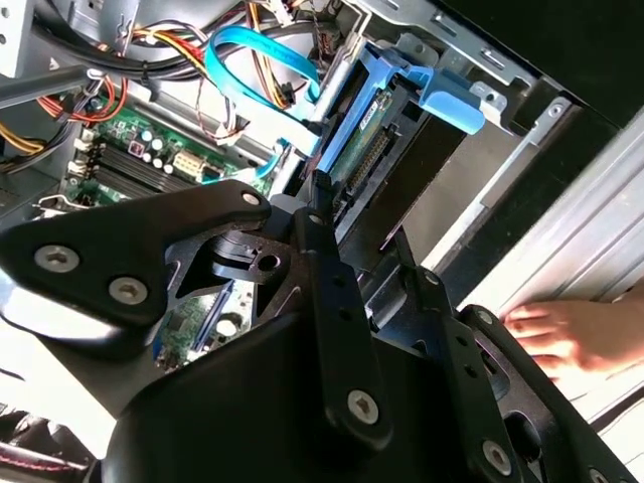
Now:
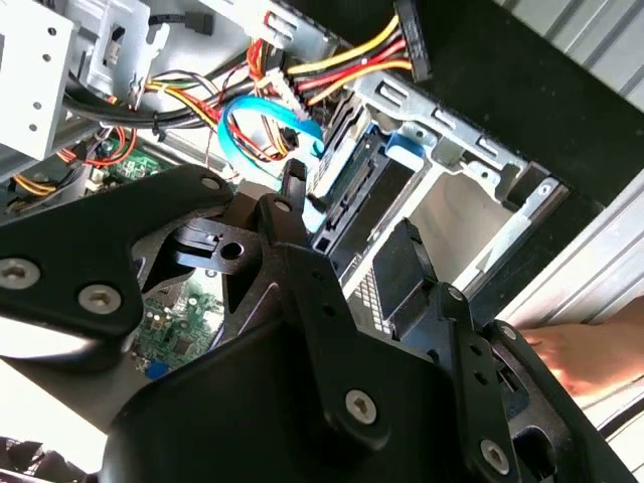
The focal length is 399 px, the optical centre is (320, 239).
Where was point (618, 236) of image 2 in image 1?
[629, 206]
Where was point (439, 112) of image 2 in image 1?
[440, 16]
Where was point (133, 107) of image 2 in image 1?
[121, 54]
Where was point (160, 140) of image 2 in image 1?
[152, 99]
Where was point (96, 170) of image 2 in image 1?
[86, 130]
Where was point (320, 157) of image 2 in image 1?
[315, 103]
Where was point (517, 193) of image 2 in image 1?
[525, 114]
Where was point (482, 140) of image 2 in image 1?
[487, 50]
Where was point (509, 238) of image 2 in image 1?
[516, 168]
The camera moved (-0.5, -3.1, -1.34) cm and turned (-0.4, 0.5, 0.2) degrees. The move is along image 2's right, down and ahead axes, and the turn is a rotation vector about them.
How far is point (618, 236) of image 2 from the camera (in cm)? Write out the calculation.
In image 1: (629, 206)
Lens distortion: small
Without the rotation = (629, 206) rotated by (0.4, -0.5, -0.2) degrees = (624, 202)
Parallax in y = 202 - 236 = -34 px
Pixels from centre = 202 - 239 = -37 px
Depth = (focal length * move down - pixels from centre * move ahead) / parallax = (399 * (-3.1) - (-37) * (-1.34)) / (-34) = (-1236.9 - 49.58) / (-34) = -1286.48 / (-34) = 37.8 cm
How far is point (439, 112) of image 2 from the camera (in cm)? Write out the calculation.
In image 1: (440, 16)
Lens distortion: small
Without the rotation = (440, 16) rotated by (0.4, -0.5, -0.2) degrees = (436, 12)
Parallax in y = 12 - 112 = -100 px
Pixels from centre = 12 - 239 = -227 px
Depth = (focal length * move down - pixels from centre * move ahead) / parallax = (399 * (-3.1) - (-227) * (-1.34)) / (-100) = (-1236.9 - 304.18) / (-100) = -1541.08 / (-100) = 15.4 cm
